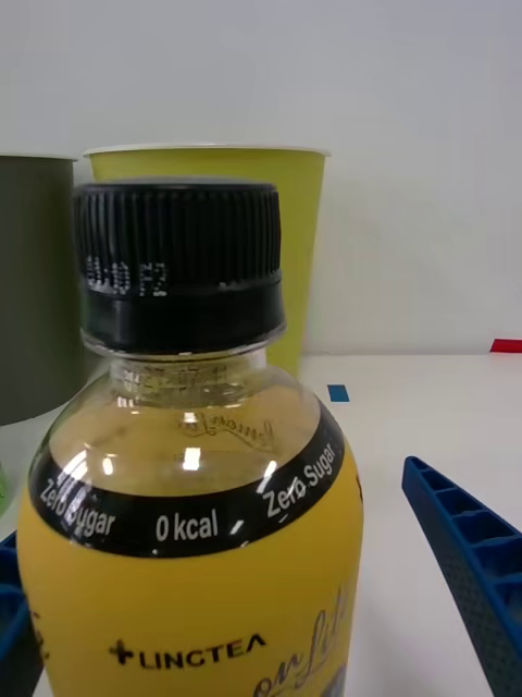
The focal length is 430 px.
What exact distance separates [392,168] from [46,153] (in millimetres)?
364

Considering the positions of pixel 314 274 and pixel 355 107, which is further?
pixel 314 274

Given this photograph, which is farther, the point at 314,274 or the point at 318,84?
the point at 314,274

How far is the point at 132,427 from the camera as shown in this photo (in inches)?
2.49

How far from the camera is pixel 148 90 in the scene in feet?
1.371

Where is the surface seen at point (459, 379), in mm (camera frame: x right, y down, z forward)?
(226, 34, 481)

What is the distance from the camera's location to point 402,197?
470mm

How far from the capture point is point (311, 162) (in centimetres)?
32.6

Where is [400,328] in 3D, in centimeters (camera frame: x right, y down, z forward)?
(17.8, -2.6, 53.7)

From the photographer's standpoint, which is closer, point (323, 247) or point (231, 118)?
point (231, 118)

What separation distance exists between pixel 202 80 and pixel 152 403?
0.447 meters

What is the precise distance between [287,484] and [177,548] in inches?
0.67

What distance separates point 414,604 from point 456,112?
1.484ft

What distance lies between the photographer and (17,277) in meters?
0.350

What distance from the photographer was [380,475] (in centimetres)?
32.6

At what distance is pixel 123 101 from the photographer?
0.421 metres

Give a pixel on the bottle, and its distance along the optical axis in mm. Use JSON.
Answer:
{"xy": [196, 522], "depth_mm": 55}

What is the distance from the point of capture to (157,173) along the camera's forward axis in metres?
0.291
